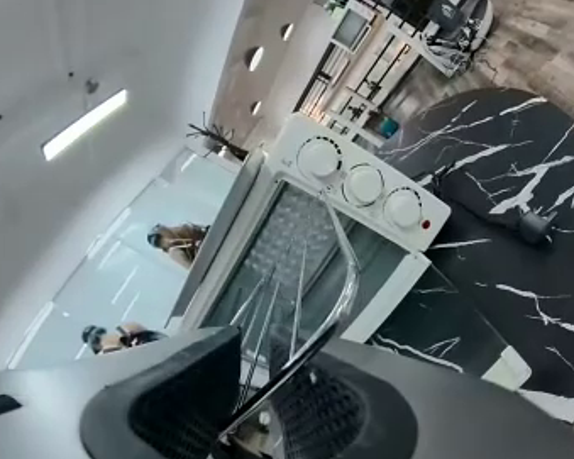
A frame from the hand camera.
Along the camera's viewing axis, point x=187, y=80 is 324.2 centimeters out.
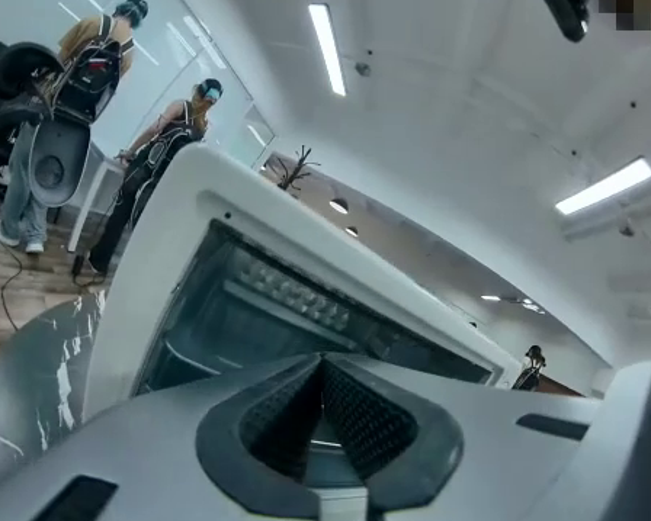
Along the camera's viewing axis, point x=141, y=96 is 147.8 centimeters out.
